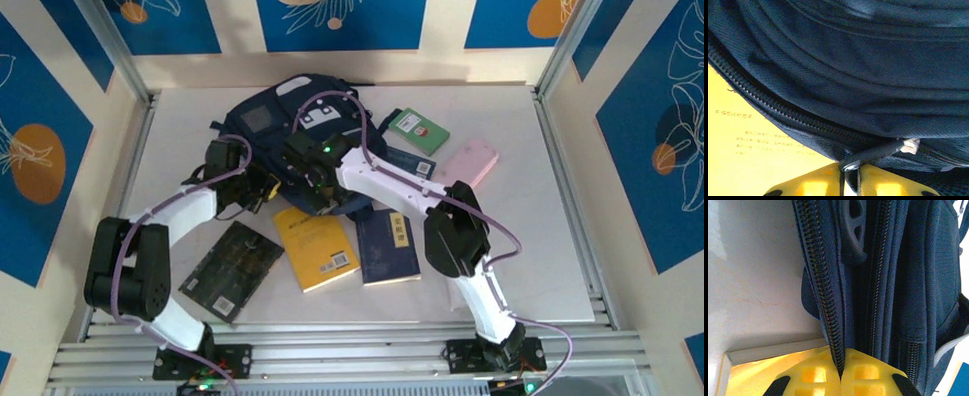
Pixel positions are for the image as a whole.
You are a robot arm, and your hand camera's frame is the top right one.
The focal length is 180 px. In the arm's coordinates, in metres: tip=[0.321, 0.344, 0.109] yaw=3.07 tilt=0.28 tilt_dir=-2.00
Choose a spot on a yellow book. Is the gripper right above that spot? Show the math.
Yellow book: at (741, 148)
Spot straight below the gripper: (849, 163)
Error right in the image: about -0.094 m
Error up in the image: about -0.018 m (measured in the arm's xy plane; from this camera angle, the point appears above the landing spot)
Image right, in the arm's axes = (cos(yaw), sin(yaw)) = (cos(3.07), sin(3.07)) = (-0.997, 0.072)
Image up, in the arm's axes = (-sin(yaw), cos(yaw)) = (-0.072, -0.997)
Move = error right * image right + error up * image up = -0.094 * (-0.997, 0.072) + (-0.018) * (-0.072, -0.997) = (0.095, 0.011) m
Goal = tip + move = (0.321, 0.344) + (0.095, 0.011) = (0.416, 0.355) m
Length of the move = sqrt(0.095^2 + 0.011^2) = 0.096 m
Lined up (within 0.02 m)? 0.096 >= 0.02, so no
